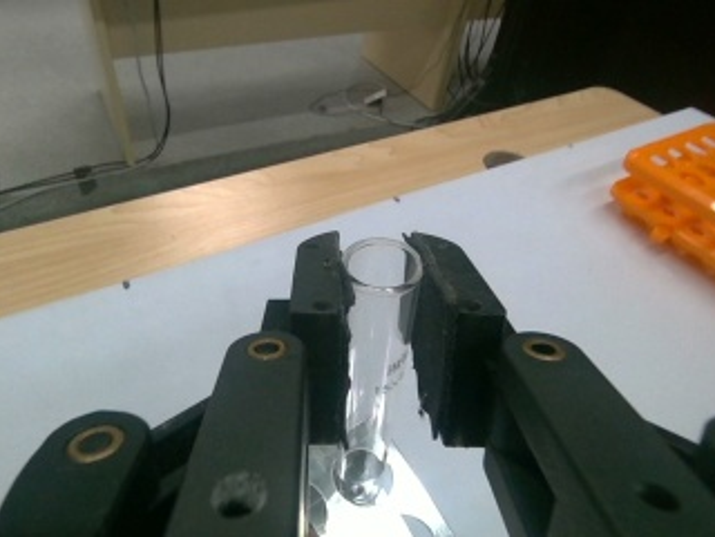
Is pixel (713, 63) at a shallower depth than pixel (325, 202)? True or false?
false
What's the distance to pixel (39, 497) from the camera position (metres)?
0.048 metres
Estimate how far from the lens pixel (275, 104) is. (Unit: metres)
1.815 metres
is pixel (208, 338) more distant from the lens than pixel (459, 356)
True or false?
true
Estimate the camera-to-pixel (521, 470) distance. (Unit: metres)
0.073 metres
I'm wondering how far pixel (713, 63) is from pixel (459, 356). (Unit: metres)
1.268 metres
